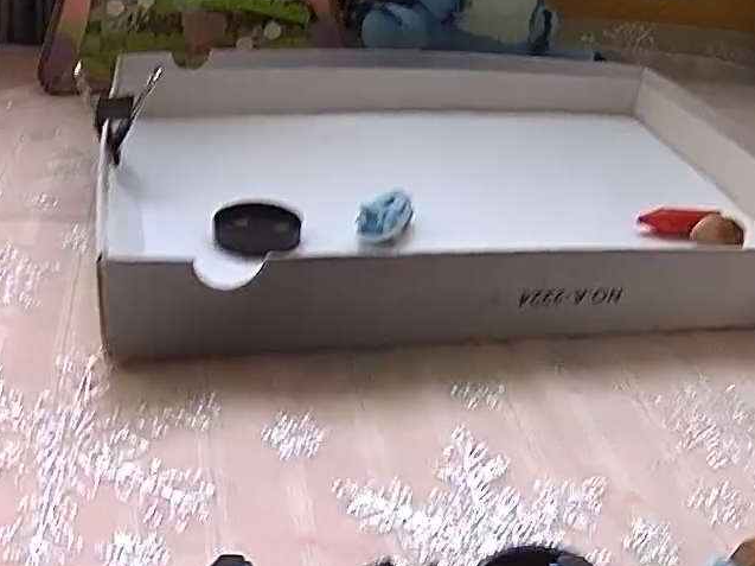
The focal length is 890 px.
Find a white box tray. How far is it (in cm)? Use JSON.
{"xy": [485, 315], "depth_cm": 28.2}
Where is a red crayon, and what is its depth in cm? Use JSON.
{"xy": [674, 220], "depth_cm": 37.2}
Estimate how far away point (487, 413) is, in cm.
26.1
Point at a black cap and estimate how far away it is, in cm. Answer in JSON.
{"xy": [256, 228], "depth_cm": 32.8}
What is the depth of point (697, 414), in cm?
27.3
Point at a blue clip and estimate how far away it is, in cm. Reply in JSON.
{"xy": [384, 214], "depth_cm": 33.0}
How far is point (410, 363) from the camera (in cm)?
27.7
